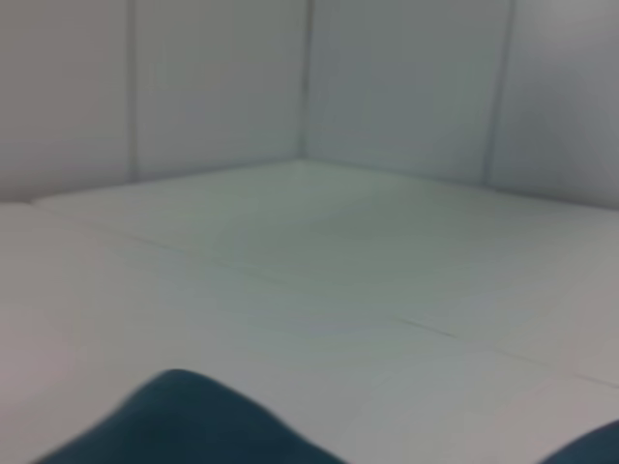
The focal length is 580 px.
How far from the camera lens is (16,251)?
0.563m

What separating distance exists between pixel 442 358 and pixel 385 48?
786 millimetres

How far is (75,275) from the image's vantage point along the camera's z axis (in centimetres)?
51.1

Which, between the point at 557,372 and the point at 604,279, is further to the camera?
the point at 604,279

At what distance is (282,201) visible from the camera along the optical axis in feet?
2.781

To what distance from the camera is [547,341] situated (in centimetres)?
42.9

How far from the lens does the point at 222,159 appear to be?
106.6 cm

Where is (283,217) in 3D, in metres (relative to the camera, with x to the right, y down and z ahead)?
(-0.040, -0.022, 0.757)

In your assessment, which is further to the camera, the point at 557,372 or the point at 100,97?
the point at 100,97

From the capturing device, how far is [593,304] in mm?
511

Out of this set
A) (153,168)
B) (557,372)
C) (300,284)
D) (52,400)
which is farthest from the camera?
(153,168)

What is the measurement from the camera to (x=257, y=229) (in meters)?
0.691

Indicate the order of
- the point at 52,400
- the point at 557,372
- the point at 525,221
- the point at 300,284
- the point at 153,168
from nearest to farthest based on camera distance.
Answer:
the point at 52,400 < the point at 557,372 < the point at 300,284 < the point at 525,221 < the point at 153,168

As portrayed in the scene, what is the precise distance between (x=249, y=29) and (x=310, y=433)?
0.873 m

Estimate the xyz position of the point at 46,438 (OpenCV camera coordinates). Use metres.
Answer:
(-0.131, 0.100, 0.289)

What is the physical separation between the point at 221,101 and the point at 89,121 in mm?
246

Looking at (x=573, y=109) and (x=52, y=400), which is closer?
(x=52, y=400)

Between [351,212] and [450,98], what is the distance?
0.335 meters

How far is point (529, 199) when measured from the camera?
0.960m

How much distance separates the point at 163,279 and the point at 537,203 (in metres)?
0.645

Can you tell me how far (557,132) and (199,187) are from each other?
0.561 m

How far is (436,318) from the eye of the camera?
46.0cm

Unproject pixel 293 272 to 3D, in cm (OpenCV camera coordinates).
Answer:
(-2.0, 3.6, 54.9)
